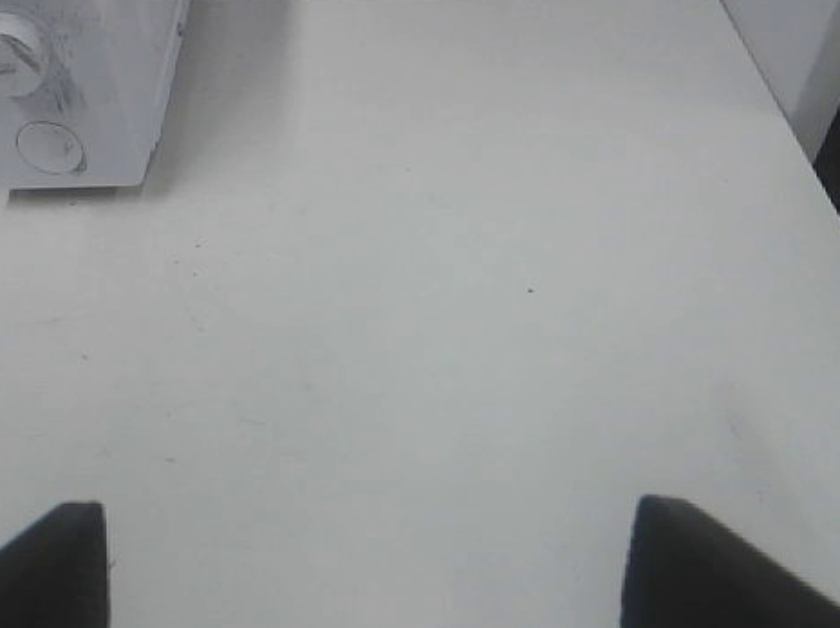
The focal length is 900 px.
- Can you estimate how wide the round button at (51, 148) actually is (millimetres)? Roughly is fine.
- Around 35 millimeters across.
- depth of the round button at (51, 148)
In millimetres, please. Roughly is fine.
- The camera is 502 millimeters from the round button at (51, 148).
